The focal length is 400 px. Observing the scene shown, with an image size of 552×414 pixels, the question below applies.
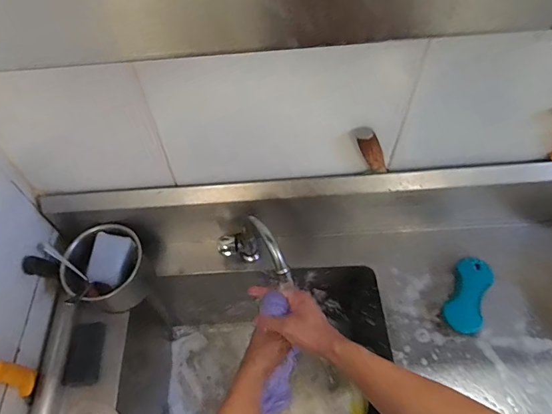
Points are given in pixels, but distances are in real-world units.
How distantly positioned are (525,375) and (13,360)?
2.912 feet

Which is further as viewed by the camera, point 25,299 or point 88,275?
point 88,275

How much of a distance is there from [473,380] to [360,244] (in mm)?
309

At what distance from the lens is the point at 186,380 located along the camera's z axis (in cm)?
104.5

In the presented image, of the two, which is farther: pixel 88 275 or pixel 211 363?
pixel 211 363

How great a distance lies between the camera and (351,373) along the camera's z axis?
56.2 centimetres

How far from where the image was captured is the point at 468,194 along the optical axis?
3.094 feet

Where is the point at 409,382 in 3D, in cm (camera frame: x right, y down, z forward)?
(16.9, 22.3, 52.0)

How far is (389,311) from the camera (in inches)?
31.27

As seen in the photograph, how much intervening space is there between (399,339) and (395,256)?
16.9 centimetres

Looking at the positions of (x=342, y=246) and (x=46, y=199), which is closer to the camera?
(x=46, y=199)

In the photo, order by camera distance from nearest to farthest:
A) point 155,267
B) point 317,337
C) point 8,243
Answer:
point 317,337 < point 8,243 < point 155,267

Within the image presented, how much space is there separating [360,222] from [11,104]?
68.2cm

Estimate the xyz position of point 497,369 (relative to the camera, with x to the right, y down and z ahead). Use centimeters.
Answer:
(38.9, 28.7, 73.4)

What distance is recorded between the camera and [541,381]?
720mm

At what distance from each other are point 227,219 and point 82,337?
1.194 feet

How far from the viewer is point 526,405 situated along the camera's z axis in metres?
0.702

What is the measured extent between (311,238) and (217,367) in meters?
0.456

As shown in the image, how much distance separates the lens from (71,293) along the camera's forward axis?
2.417 feet

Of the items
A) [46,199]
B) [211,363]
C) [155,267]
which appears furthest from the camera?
[211,363]

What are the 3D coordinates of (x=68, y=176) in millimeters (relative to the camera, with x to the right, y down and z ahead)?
(-396, -59, 744)

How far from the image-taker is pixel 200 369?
1.051 m

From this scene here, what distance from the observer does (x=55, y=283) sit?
0.774 meters
